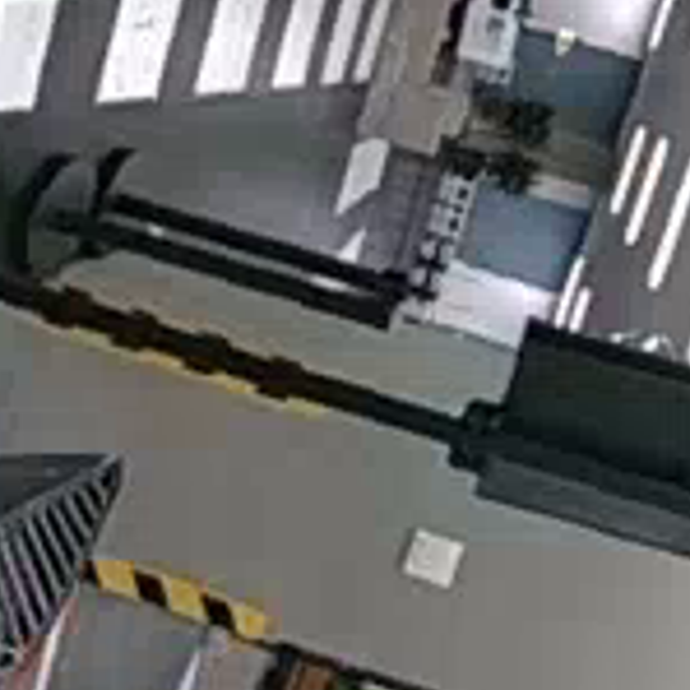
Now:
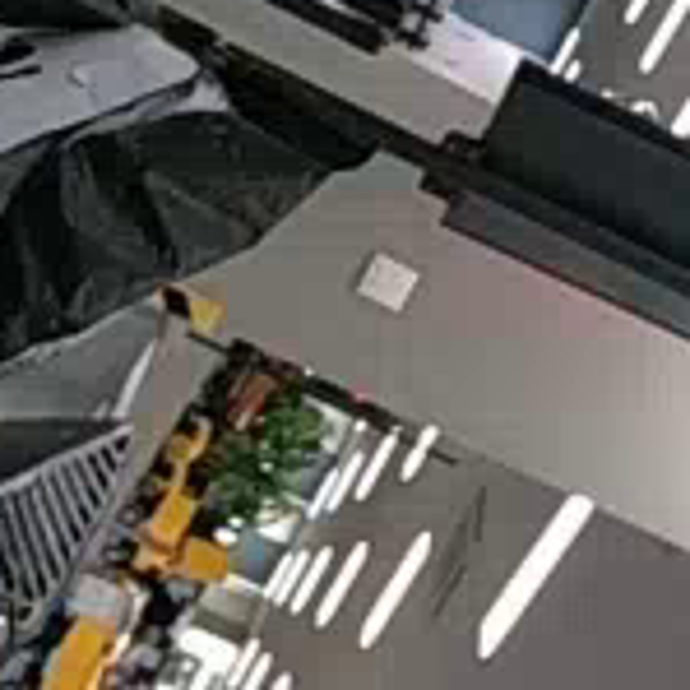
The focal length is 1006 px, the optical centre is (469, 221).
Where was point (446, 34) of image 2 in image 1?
[453, 282]
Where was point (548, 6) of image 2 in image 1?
[549, 240]
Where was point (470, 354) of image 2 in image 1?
[527, 622]
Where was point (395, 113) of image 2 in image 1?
[413, 391]
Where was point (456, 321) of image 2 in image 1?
[507, 589]
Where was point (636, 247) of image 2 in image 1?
[676, 490]
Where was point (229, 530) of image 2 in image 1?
out of view
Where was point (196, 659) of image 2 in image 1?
out of view
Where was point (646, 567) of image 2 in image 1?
out of view
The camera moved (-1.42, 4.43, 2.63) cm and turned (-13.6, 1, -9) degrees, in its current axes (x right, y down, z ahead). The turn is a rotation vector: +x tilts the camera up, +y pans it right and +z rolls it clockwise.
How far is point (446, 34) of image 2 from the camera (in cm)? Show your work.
Match in image 1: (453, 282)
Lens distortion: small
With the camera's turn undone = (453, 282) rotated by (13.6, -1, 9) degrees = (445, 37)
Shift in y = 37 - 34 = 3 px, too small to triangulate
Depth by eye ≈ 1241.7 cm
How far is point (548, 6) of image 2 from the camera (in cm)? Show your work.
Match in image 1: (549, 240)
Lens distortion: small
With the camera's turn undone = (549, 240) rotated by (13.6, -1, 9) degrees = (548, 10)
Shift in y = 10 - 6 = 4 px, too small to triangulate
Depth by eye ≈ 1227.6 cm
